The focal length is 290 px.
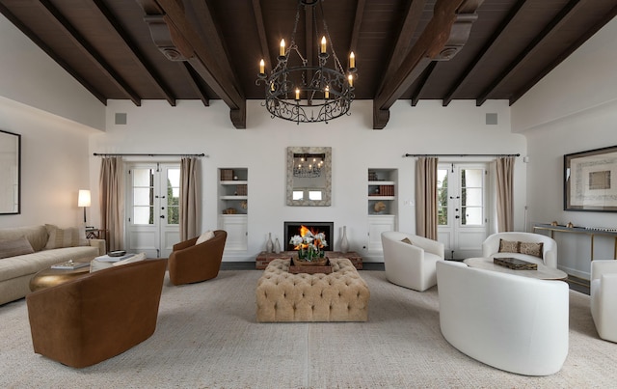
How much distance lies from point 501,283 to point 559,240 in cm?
473

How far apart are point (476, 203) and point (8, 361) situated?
7787 mm

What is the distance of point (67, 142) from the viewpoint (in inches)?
232

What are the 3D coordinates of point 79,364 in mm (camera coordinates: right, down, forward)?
(-1816, 1346, 2291)

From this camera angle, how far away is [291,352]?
2584 millimetres

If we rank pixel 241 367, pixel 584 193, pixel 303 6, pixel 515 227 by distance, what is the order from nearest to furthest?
pixel 241 367, pixel 303 6, pixel 584 193, pixel 515 227

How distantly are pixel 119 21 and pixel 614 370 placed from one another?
278 inches

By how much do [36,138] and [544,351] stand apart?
25.4 ft

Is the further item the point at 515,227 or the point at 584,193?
the point at 515,227

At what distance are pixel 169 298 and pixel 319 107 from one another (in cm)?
471

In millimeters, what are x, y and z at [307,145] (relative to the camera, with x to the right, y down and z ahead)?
(-32, -1087, 6387)

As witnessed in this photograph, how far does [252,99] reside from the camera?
637 cm

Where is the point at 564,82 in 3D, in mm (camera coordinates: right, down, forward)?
(4458, -1948, 5031)

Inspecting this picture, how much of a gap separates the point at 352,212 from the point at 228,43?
4.05 m

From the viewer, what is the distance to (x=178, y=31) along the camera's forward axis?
327cm

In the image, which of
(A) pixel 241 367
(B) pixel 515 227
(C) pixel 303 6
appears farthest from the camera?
(B) pixel 515 227

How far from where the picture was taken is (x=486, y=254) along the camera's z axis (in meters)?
5.12

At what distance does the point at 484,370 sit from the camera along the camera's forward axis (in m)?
2.32

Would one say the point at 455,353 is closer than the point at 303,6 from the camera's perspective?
Yes

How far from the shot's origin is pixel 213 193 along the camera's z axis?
6438 mm

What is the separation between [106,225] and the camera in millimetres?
6277

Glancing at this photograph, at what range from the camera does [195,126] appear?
21.1 feet

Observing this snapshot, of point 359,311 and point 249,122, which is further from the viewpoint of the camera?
point 249,122
